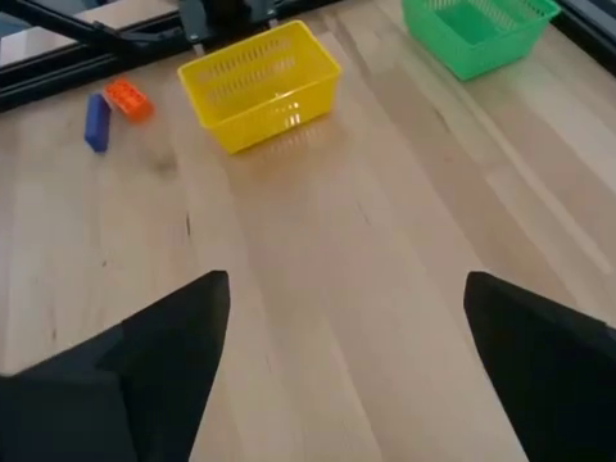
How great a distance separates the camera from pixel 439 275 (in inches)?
13.86

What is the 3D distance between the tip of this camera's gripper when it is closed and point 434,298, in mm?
253

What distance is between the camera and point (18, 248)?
0.427m

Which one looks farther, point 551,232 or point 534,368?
point 551,232

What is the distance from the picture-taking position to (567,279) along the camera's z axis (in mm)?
336

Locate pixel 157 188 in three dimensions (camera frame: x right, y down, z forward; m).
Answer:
(-0.162, -0.046, 0.445)

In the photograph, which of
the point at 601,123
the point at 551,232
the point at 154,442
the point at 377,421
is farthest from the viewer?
the point at 601,123

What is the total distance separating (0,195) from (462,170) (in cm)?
50.8

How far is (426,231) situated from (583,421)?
1.034 ft

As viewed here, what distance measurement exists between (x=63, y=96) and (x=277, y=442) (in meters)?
0.518

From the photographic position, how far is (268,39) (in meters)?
0.470

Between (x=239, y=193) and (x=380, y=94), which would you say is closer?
(x=239, y=193)

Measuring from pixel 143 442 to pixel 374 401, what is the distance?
0.870ft

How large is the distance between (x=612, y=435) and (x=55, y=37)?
29.76 inches

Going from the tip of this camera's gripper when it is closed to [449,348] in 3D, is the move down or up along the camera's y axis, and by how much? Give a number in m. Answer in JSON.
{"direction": "down", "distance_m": 0.072}

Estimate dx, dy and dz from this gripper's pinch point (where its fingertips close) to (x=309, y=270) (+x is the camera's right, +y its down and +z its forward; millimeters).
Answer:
(-9, 17, 260)

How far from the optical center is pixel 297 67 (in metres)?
0.500

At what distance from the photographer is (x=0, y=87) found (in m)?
0.558

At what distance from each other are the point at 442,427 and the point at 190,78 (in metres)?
0.416

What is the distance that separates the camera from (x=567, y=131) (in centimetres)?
41.3

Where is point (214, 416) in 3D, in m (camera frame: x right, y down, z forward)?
(-0.071, 0.140, 0.315)

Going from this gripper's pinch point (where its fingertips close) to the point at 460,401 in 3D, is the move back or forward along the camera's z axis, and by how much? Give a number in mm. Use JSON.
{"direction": "forward", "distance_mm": 190}

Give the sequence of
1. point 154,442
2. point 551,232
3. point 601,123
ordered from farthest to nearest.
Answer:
1. point 601,123
2. point 551,232
3. point 154,442

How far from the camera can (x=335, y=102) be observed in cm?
47.9

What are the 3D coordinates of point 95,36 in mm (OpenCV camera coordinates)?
(-269, -247, 521)

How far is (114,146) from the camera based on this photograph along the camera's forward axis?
1.602 feet

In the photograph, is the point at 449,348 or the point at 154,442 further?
the point at 449,348
